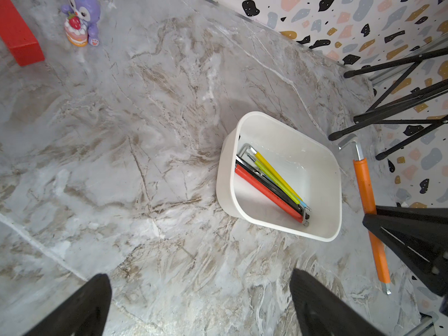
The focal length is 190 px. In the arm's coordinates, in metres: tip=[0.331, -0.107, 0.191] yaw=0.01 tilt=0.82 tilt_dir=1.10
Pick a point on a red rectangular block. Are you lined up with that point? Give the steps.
Red rectangular block: pixel (13, 32)
Spot straight below the gripper: (142, 246)
Gap right in the picture ≈ -0.156 m
Gap up in the picture ≈ 0.219 m
Picture right, in the arm's axes = (cos(yaw), sin(yaw)) = (cos(0.01), sin(0.01)) = (1.000, 0.010)
Picture up, in the arm's axes = (-sin(yaw), cos(yaw)) = (-0.010, 1.000)
Move = gap right * picture right + gap up * picture up = -0.156 * (1.000, 0.010) + 0.219 * (-0.010, 1.000) = (-0.158, 0.217) m
New position = tip + move = (0.331, -0.107) + (-0.158, 0.217) = (0.173, 0.110) m
Distance to move = sqrt((-0.158)^2 + 0.217^2) = 0.268 m
Lined up (within 0.02 m)? 0.268 >= 0.02, so no
